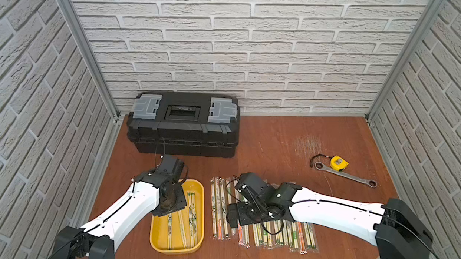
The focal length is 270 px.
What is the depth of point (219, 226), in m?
0.898
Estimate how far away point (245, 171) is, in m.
1.043
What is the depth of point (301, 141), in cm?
114.3
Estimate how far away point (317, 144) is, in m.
1.126
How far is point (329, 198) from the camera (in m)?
0.553
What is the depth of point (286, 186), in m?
0.627
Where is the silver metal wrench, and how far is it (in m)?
(320, 166), 1.053 m
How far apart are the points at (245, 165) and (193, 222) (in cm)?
30.0
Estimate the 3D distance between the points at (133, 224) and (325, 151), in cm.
83.0
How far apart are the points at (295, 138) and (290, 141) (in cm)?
3.1
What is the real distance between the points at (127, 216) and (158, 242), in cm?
39.9
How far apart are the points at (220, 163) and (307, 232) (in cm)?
40.5
